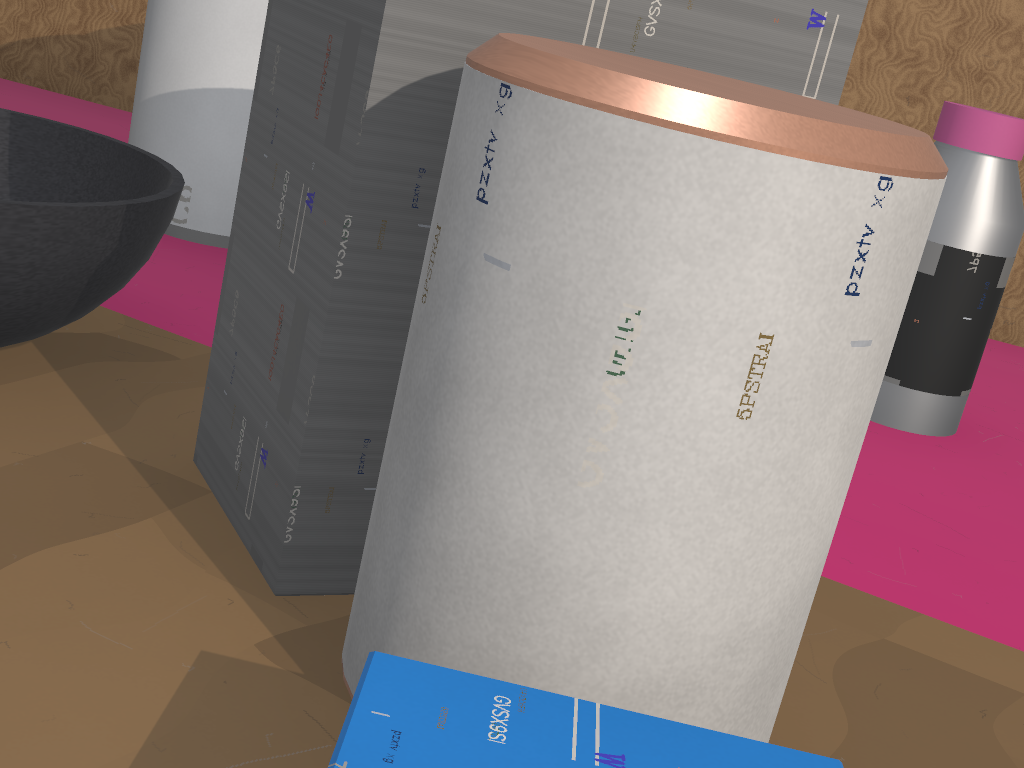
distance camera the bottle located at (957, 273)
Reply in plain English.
Estimated at 45.4 cm.
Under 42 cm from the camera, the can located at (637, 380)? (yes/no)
Yes.
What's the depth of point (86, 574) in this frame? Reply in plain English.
Roughly 24.8 cm.
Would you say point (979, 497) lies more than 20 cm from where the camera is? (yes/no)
Yes.
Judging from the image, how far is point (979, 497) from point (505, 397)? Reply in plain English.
roughly 27.0 cm
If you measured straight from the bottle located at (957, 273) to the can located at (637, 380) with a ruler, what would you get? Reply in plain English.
Just about 30.4 cm.
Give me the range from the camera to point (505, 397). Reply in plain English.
Somewhere near 19.0 cm.
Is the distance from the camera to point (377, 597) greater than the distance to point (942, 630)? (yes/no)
No.
